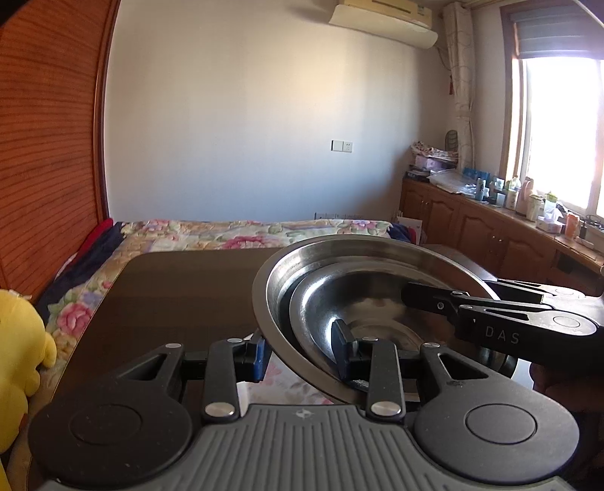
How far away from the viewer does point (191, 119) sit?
176.3cm

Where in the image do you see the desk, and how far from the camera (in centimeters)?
(181,286), 37.6 centimeters

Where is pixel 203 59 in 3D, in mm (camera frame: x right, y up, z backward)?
(-747, 1492, -1574)

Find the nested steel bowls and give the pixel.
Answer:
(362, 286)

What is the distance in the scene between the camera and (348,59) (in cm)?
176.8

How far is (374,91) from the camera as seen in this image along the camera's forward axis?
191.4cm

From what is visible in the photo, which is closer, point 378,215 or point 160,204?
point 160,204

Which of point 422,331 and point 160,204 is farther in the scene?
point 160,204

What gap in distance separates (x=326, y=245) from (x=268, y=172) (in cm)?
198.6

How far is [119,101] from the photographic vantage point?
5.056 feet

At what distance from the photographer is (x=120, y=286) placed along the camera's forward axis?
355 millimetres

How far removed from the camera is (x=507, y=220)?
1217 millimetres

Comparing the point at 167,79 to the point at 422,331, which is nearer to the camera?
the point at 422,331

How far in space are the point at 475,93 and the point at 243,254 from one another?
229.6cm

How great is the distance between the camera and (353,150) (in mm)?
2099

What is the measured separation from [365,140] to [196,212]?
1463 millimetres

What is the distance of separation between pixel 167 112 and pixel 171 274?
1.897m

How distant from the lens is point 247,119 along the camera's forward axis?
6.084 ft

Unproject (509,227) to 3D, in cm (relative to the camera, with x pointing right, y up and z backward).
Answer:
(109.5, 18.0, -120.3)
